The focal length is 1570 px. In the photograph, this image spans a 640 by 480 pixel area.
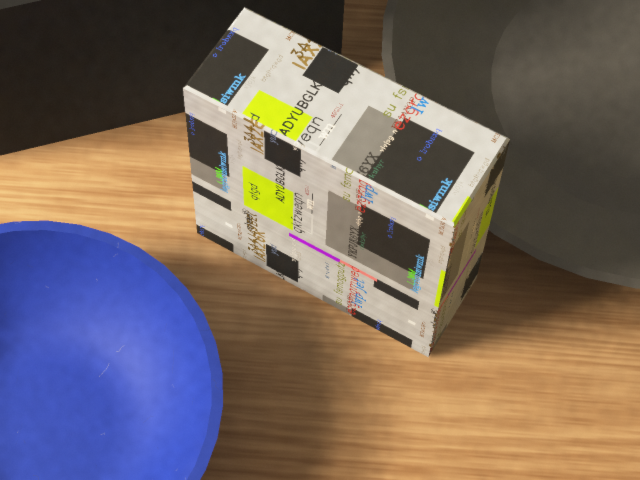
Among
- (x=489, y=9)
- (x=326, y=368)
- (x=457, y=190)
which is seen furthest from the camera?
(x=489, y=9)

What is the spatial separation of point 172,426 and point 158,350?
0.88 inches

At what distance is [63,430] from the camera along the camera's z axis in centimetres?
43.0

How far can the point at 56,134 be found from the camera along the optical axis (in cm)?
47.5

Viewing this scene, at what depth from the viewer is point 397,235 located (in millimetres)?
398

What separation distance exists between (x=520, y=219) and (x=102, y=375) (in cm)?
12.6

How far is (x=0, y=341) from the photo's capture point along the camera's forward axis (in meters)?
0.44

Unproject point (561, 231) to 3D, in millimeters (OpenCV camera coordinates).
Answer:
(69, -2, 451)

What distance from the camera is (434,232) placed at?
0.39 metres

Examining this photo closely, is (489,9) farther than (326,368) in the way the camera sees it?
Yes

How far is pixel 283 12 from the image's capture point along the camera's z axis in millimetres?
455

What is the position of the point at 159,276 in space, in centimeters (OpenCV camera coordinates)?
(-4.4, 1.0, 42.6)

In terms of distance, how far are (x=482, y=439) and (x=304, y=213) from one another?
8.2 centimetres

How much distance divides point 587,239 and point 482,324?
0.04m

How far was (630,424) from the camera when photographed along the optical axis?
1.439ft

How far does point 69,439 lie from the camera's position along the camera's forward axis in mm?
429

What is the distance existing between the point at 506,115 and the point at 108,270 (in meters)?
0.13

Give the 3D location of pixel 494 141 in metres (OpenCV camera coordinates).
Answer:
(0.043, -0.024, 0.390)

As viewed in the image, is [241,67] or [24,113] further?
[24,113]

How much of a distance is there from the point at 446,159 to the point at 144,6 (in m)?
0.10

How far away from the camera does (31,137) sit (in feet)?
1.55

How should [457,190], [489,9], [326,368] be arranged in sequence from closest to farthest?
[457,190] < [326,368] < [489,9]
